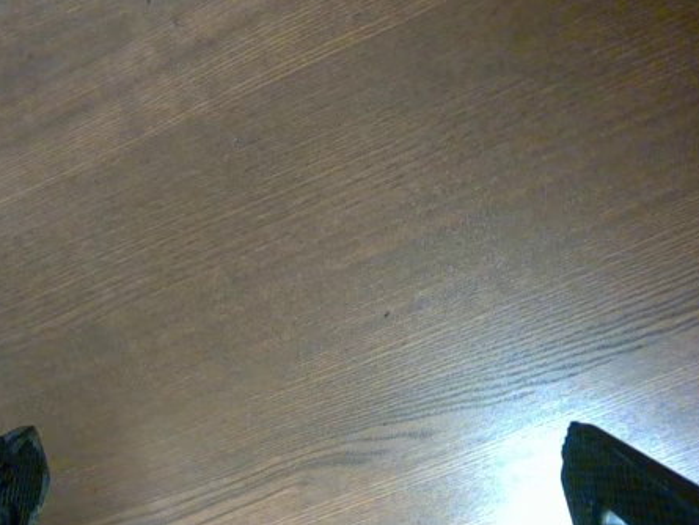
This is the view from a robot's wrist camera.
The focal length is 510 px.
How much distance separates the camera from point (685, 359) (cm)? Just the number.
37.8
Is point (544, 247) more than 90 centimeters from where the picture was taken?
No
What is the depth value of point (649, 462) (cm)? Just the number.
8.2
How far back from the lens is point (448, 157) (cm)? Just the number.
36.8
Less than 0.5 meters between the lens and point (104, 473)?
Yes
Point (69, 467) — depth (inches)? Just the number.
13.8
